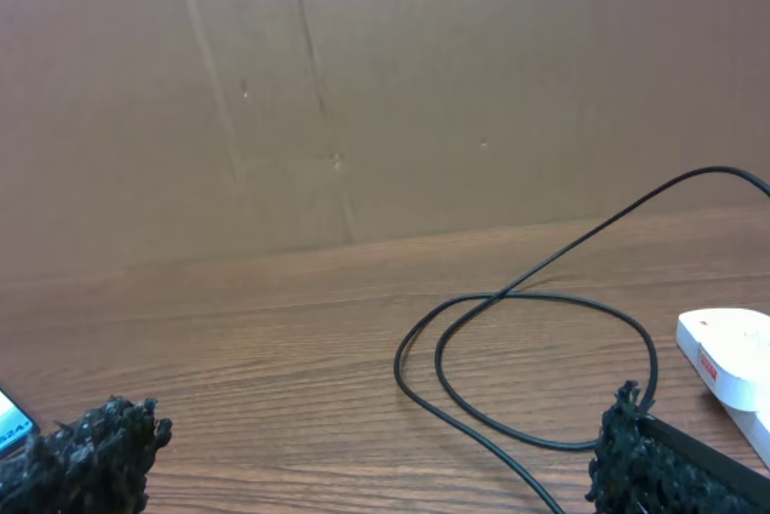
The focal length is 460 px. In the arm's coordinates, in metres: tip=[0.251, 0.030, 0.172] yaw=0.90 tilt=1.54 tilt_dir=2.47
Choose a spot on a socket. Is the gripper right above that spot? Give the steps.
Socket: pixel (759, 361)
Spot straight below the gripper: below the picture
Gap right in the picture: about 0.195 m
Gap up in the picture: about 0.137 m
Picture right, in the arm's axes = (cos(yaw), sin(yaw)) = (cos(0.90), sin(0.90)) = (0.622, 0.783)
Picture up, in the arm's axes = (-sin(yaw), cos(yaw)) = (-0.783, 0.622)
Move = gap right * picture right + gap up * picture up = 0.195 * (0.622, 0.783) + 0.137 * (-0.783, 0.622) = (0.014, 0.238) m
Goal = tip + move = (0.251, 0.030) + (0.014, 0.238) = (0.265, 0.268) m
Distance to move = sqrt(0.014^2 + 0.238^2) = 0.238 m
Lined up (within 0.02 m)? 0.238 >= 0.02, so no
